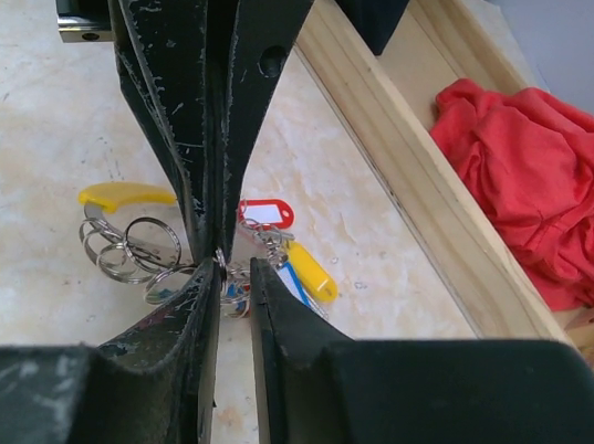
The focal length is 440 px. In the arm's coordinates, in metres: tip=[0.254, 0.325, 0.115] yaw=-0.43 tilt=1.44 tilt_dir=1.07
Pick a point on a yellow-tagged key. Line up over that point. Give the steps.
Yellow-tagged key: at (313, 278)
Where the gripper would land: (153, 341)
Offset right in the picture ≈ 0.096 m
Offset up in the picture ≈ 0.047 m
Picture right, in the arm's axes = (cos(yaw), sin(yaw)) = (cos(-0.43), sin(-0.43)) = (0.909, -0.417)
Picture up, in the arm's axes = (-sin(yaw), cos(yaw)) = (0.417, 0.909)
Move = offset right · picture right + offset up · picture up = 0.096 · (0.909, -0.417) + 0.047 · (0.417, 0.909) = (0.107, 0.003) m
New position = tip + move = (0.254, 0.325) + (0.107, 0.003) = (0.361, 0.328) m
Length of the move = √(0.107² + 0.003²) = 0.107 m
Already lined up (within 0.02 m)? 0.107 ≥ 0.02, so no
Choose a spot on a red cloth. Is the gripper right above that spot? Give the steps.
Red cloth: at (525, 151)
Where the gripper would land: (153, 341)
Offset right in the picture ≈ 0.251 m
Offset up in the picture ≈ 0.151 m
Picture right, in the arm's axes = (cos(yaw), sin(yaw)) = (cos(-0.43), sin(-0.43)) = (0.909, -0.417)
Picture up, in the arm's axes = (-sin(yaw), cos(yaw)) = (0.417, 0.909)
Move = offset right · picture right + offset up · picture up = 0.251 · (0.909, -0.417) + 0.151 · (0.417, 0.909) = (0.291, 0.033) m
New position = tip + move = (0.254, 0.325) + (0.291, 0.033) = (0.545, 0.358) m
Length of the move = √(0.291² + 0.033²) = 0.293 m
Lined up (within 0.02 m)? 0.293 ≥ 0.02, so no
